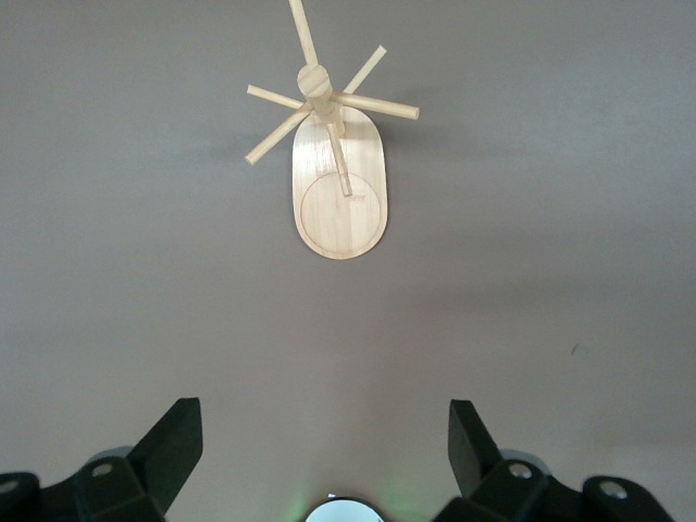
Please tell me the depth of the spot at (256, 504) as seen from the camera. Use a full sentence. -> The spot at (256, 504) lies at roughly 724 mm from the camera.
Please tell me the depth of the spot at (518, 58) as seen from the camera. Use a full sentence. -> The spot at (518, 58) lies at roughly 584 mm from the camera.
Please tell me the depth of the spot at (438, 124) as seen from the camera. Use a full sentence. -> The spot at (438, 124) lies at roughly 603 mm from the camera.
